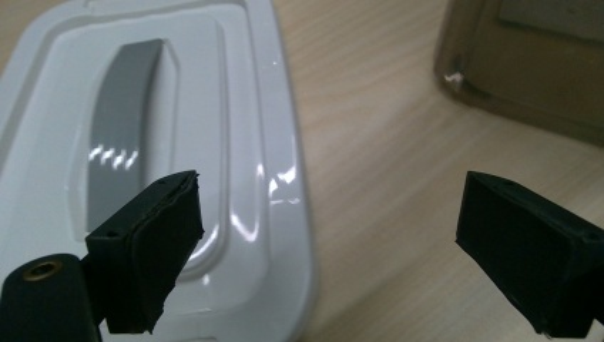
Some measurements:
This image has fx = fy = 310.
Question: Compared with the spot at x=67, y=146, is the spot at x=379, y=299 farther from the camera? True or false?
Answer: False

Question: What's the range from the camera to the spot at x=168, y=157?
Answer: 16.3 cm

Question: How far is the spot at x=375, y=81 from me, looking through this camera?
Answer: 17.8 cm

Question: What distance is the spot at x=334, y=297 from the camera at?
Answer: 12.7 cm

Question: The spot at x=171, y=231 closer than 4.6 cm to the lens? True or false?
Answer: False

Question: Compute the depth of the spot at x=560, y=240 in camera coordinates.
Answer: 6.2 cm

Question: Please compute the straight-line distance between the spot at x=379, y=299 and the spot at x=67, y=146.
Answer: 18.2 cm

